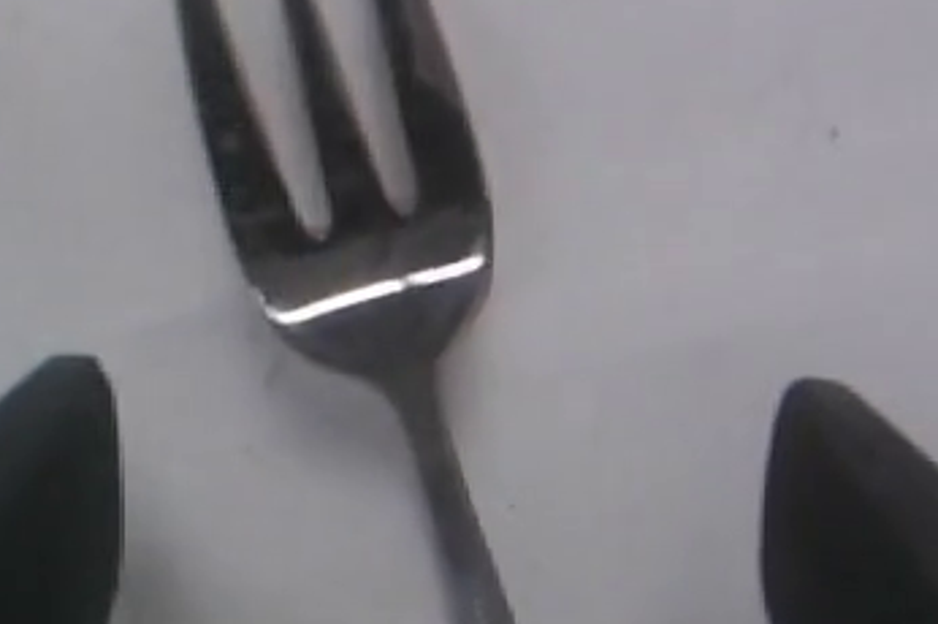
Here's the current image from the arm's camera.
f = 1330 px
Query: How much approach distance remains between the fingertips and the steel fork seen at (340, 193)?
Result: 2.2 centimetres
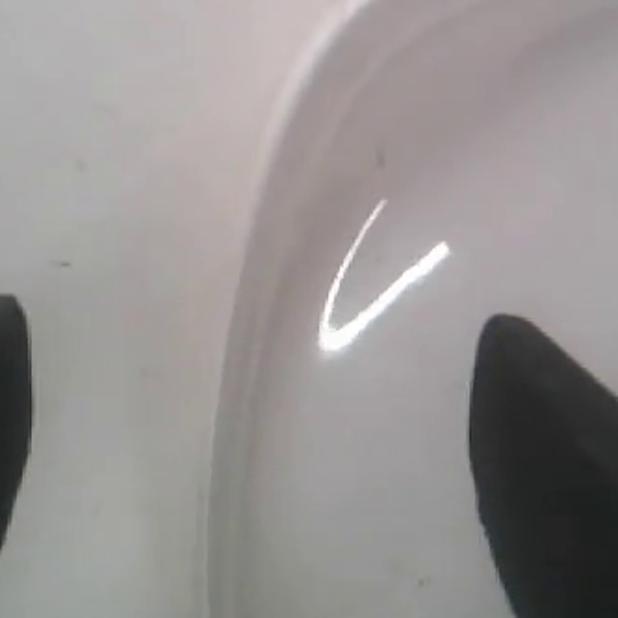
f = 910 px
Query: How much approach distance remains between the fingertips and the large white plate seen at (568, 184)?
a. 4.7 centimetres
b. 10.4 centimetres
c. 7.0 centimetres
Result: b. 10.4 centimetres
